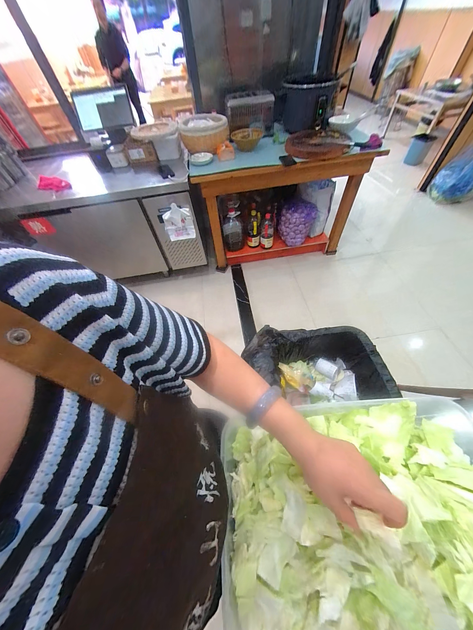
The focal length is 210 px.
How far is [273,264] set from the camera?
1997mm

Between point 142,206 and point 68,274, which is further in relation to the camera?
point 142,206

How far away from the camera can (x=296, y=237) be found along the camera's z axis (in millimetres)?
1822

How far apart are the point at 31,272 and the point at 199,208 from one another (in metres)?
1.544

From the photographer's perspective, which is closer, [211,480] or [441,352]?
[211,480]

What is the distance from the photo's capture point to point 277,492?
1.084ft

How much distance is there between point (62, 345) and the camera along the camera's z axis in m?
0.158

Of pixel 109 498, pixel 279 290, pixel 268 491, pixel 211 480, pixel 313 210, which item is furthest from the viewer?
pixel 279 290

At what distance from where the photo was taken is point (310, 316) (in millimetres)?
1839

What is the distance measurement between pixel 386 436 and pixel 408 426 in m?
0.042

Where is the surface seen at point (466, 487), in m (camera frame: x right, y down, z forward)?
(0.317, 0.239, 0.293)

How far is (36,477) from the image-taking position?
127mm

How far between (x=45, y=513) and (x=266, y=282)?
1920 mm

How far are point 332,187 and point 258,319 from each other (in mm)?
1211

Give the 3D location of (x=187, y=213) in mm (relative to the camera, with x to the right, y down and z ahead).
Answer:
(-320, -663, 1387)

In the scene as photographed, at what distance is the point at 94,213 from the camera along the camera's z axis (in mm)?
1438

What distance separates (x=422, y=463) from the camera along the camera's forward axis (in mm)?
317

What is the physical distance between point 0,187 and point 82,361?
2129mm

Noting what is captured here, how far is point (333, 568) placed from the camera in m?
0.289

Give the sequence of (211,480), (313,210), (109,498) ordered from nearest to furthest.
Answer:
(109,498)
(211,480)
(313,210)

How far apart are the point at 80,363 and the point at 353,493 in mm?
322

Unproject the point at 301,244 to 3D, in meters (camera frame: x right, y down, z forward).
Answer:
(0.574, -0.626, 1.878)

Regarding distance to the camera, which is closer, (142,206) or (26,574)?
(26,574)
